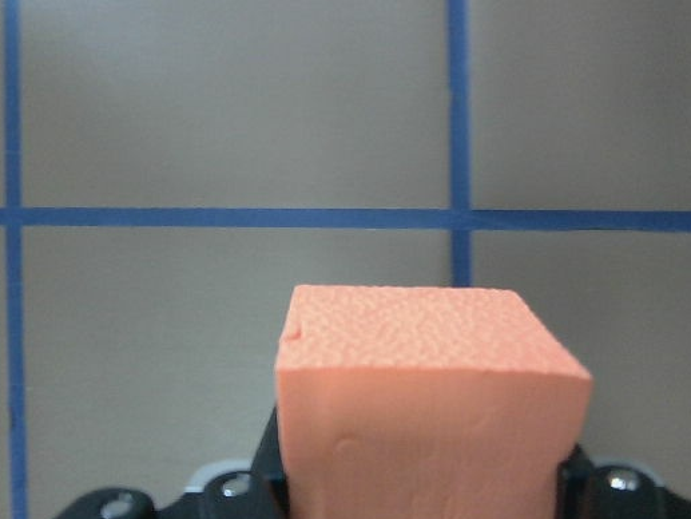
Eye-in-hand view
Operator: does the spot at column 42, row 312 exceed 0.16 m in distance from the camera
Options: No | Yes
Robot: Yes
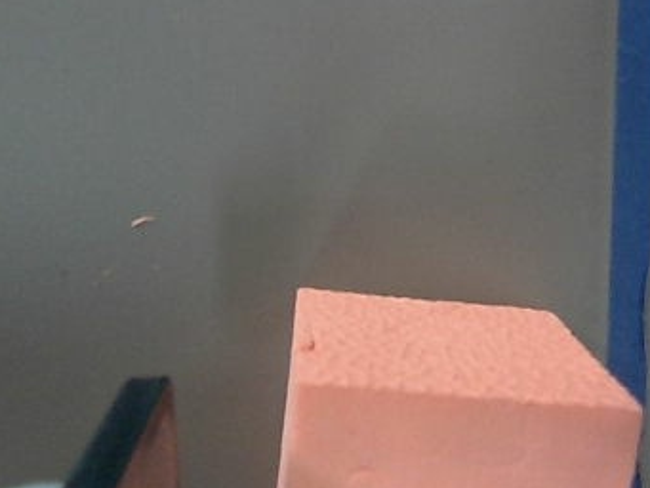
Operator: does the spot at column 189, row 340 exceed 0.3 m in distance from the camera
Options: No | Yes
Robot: No
